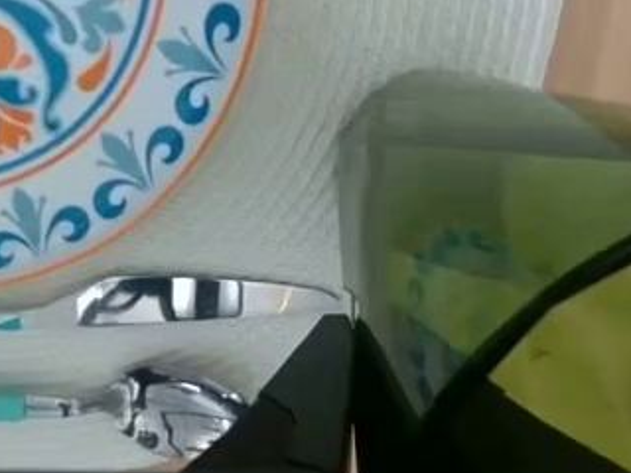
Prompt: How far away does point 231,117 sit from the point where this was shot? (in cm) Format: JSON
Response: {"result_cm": 20.1}

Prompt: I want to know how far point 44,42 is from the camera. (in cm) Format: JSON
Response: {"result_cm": 18.1}

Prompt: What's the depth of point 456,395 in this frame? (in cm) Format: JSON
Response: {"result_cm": 7.3}

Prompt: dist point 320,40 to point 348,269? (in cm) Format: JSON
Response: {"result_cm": 7.8}

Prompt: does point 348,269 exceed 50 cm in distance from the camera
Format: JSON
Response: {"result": false}

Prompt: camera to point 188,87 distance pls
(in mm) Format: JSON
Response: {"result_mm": 184}

